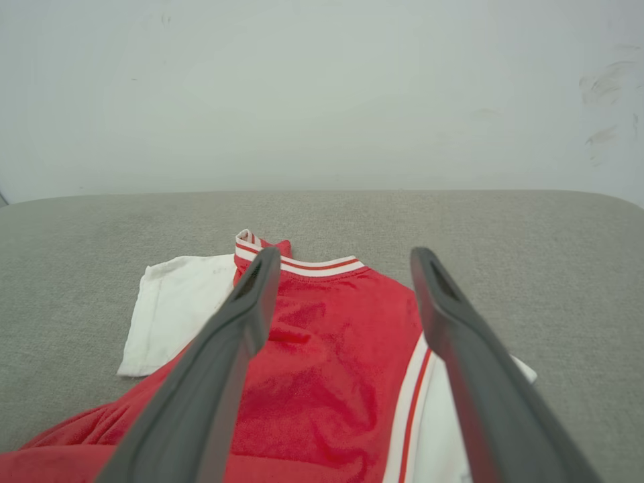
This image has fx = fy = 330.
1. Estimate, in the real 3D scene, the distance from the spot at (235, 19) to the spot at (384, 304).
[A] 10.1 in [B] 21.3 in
[B]
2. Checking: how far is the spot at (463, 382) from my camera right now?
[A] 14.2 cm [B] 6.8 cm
[B]
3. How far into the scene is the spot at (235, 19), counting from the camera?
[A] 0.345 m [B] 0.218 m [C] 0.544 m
[C]
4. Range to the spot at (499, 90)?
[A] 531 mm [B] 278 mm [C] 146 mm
[A]
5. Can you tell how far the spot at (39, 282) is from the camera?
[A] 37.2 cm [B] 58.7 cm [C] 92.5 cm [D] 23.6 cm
[A]
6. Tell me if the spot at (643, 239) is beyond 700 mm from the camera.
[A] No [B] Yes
[A]
